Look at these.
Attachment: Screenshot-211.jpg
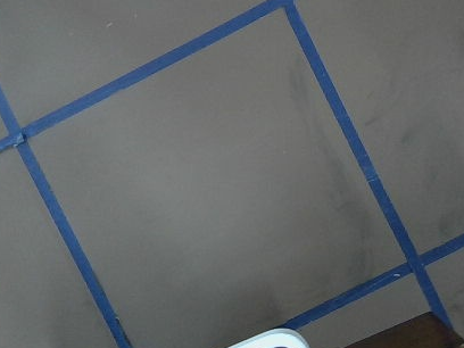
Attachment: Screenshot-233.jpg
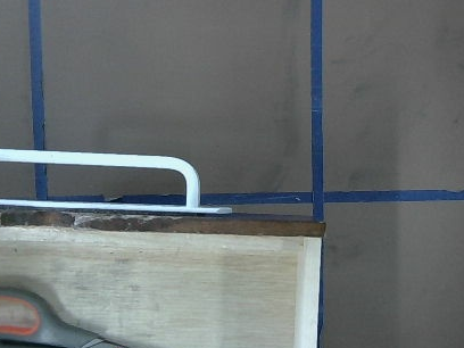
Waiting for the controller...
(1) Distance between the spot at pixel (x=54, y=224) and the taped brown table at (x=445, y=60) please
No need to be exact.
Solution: 14in
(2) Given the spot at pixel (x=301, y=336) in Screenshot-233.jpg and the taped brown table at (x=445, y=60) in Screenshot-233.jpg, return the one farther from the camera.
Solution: the taped brown table at (x=445, y=60) in Screenshot-233.jpg
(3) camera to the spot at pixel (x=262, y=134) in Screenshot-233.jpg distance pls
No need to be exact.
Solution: 19in
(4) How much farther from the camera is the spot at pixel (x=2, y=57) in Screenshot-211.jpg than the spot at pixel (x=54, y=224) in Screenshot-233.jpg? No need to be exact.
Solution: 5in
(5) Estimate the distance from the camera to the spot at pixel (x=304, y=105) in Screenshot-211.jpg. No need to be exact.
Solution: 17in
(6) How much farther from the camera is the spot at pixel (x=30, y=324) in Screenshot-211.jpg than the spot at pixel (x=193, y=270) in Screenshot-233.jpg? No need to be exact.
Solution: 4in
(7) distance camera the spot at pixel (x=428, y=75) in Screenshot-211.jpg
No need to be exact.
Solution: 16in
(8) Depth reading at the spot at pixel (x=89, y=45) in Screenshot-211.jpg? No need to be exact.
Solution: 17in
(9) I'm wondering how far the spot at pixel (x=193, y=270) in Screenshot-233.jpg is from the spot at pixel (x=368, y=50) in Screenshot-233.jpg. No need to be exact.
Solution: 10in
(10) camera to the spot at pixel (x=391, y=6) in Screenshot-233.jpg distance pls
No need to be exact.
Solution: 18in
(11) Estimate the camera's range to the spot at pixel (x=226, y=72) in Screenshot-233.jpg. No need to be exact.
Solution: 18in
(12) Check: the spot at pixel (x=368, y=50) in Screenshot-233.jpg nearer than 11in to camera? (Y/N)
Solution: N
